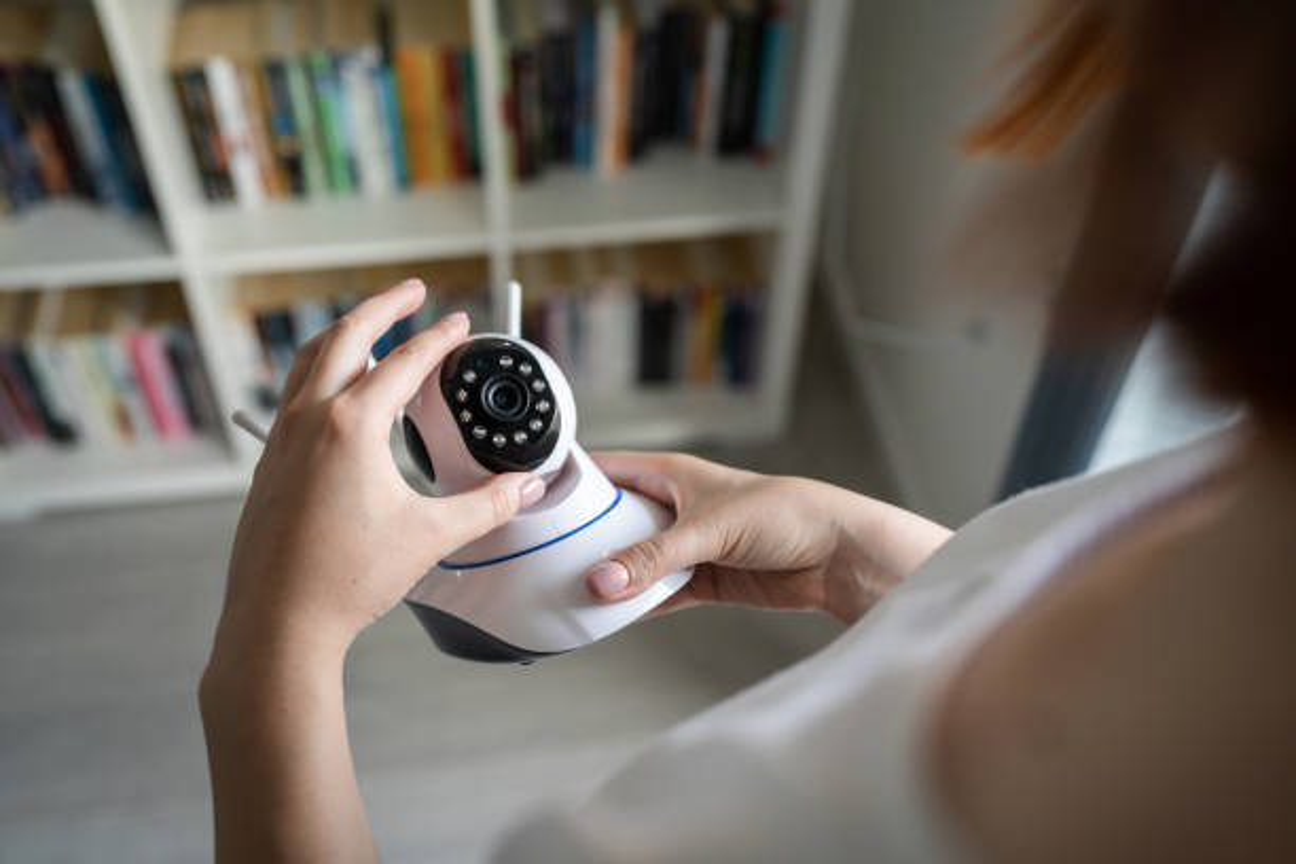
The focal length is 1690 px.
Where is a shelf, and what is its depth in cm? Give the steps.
Location: (342, 231)
Edges: (198, 242), (483, 221)
Apparent size = sqrt((483 - 198)**2 + (242 - 221)**2) = 286 px
Real size ~ 36.4 cm
Depth = focal length * real size / apparent size = 1690 * 36.4 / 286 = 215.1 cm
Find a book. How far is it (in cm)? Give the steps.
Location: (234, 132)
Edges: (217, 58), (253, 206)
Apparent size = sqrt((253 - 217)**2 + (206 - 58)**2) = 152 px
Real size ~ 18.7 cm
Depth = focal length * real size / apparent size = 1690 * 18.7 / 152 = 207.9 cm
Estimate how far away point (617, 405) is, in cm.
246.9
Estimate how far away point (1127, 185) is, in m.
0.901
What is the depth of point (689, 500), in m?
1.415
